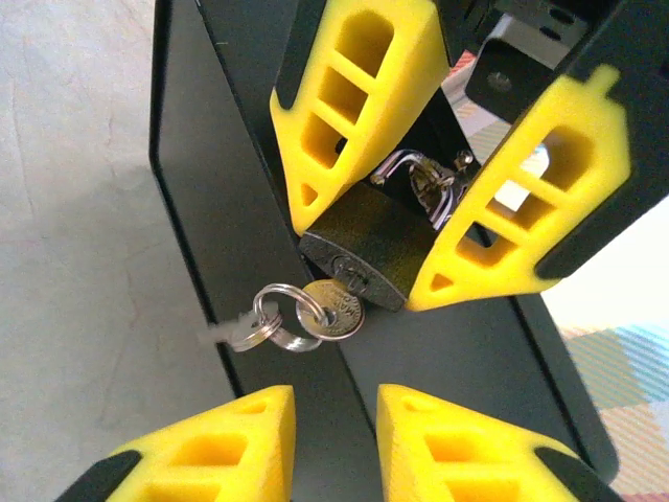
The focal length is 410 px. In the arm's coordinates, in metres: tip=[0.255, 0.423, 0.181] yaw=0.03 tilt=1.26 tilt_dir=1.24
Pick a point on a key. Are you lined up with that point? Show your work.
Key: at (345, 309)
Going straight down, the gripper lands at: (58, 480)
Gap right in the image ≈ 0.003 m
Gap up in the image ≈ 0.026 m
Image right, in the arm's axes = (cos(yaw), sin(yaw)) = (cos(0.03), sin(0.03)) = (1.000, 0.030)
Image up, in the arm's axes = (-sin(yaw), cos(yaw)) = (-0.030, 1.000)
Move = gap right × image right + gap up × image up = 0.003 × (1.000, 0.030) + 0.026 × (-0.030, 1.000) = (0.002, 0.026) m
New position = tip + move = (0.255, 0.423) + (0.002, 0.026) = (0.257, 0.449) m
Distance to move = √(0.002² + 0.026²) = 0.026 m
Lined up (within 0.02 m)? 0.026 ≥ 0.02, so no
